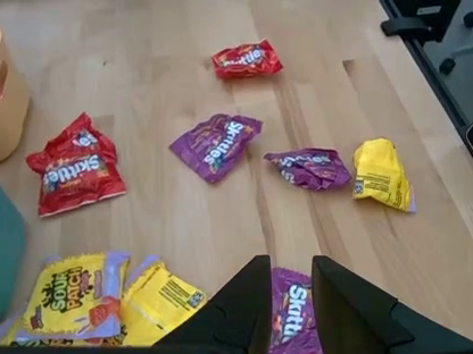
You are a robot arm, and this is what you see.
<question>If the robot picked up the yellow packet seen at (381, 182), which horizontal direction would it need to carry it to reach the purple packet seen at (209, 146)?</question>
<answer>left</answer>
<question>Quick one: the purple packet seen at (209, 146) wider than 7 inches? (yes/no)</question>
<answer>no</answer>
